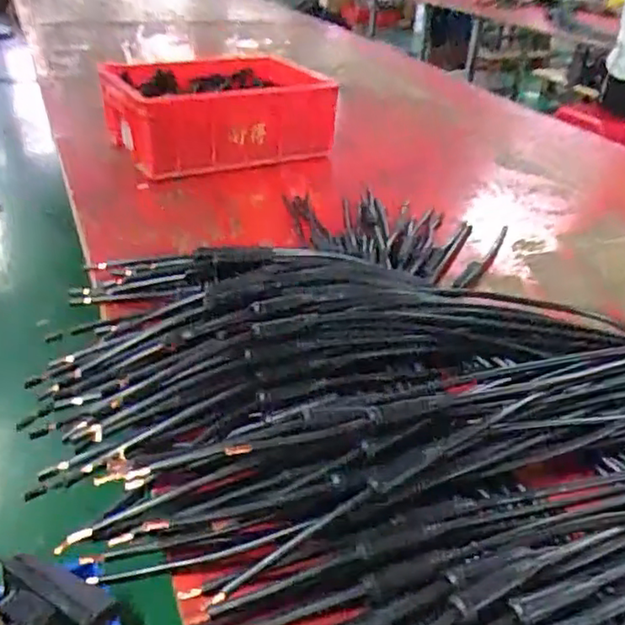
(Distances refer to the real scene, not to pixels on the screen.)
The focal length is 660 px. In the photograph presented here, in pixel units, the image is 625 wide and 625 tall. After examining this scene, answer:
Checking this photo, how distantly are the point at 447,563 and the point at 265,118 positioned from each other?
90.8cm

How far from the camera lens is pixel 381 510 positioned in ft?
1.688

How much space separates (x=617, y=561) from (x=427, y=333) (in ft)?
0.978

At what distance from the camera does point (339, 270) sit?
828 millimetres

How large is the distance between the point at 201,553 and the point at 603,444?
0.396m

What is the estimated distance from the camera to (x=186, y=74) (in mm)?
1351

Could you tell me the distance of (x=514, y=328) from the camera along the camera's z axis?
2.451 ft

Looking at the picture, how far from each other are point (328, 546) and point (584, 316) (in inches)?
18.65

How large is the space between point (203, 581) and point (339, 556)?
10.7 cm

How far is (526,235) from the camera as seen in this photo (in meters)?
1.086

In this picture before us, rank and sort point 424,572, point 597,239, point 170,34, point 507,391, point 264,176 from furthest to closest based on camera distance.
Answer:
1. point 170,34
2. point 264,176
3. point 597,239
4. point 507,391
5. point 424,572

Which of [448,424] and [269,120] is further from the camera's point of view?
[269,120]

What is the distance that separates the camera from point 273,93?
3.953ft

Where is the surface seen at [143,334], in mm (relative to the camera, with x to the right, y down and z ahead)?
(-191, 25, 741)

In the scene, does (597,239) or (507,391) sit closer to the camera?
(507,391)

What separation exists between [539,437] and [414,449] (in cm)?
13.5

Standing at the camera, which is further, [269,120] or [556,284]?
[269,120]

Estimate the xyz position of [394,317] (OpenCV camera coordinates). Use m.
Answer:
(0.090, 0.005, 0.718)

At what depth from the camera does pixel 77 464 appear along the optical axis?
611 mm

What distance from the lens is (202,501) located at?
53.6 cm

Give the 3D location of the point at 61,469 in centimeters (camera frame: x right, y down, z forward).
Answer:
(-23.5, 14.6, 61.0)

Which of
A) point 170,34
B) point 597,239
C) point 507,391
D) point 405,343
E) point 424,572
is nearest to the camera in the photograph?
point 424,572

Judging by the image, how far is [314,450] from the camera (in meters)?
0.549
